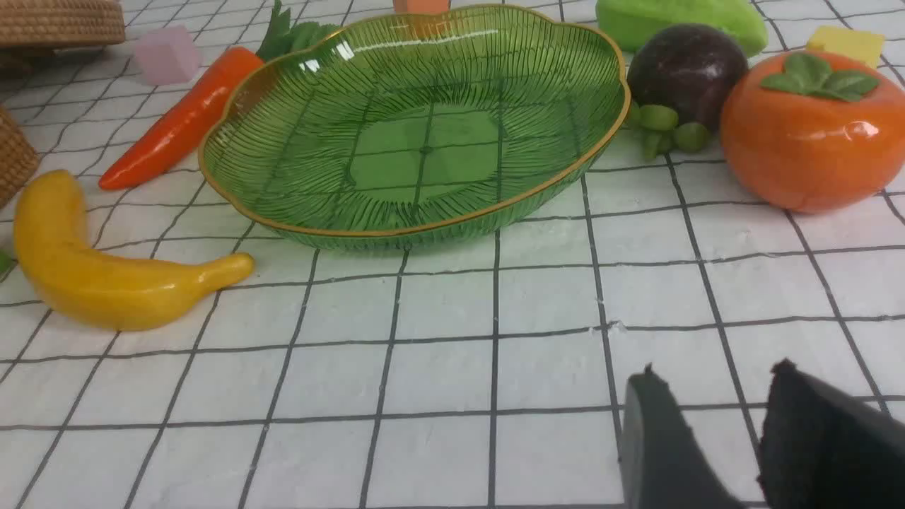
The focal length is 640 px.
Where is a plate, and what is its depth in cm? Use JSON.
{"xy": [425, 226], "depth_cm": 29.4}
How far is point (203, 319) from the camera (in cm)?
32.1
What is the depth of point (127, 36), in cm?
62.9
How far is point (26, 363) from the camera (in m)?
0.318
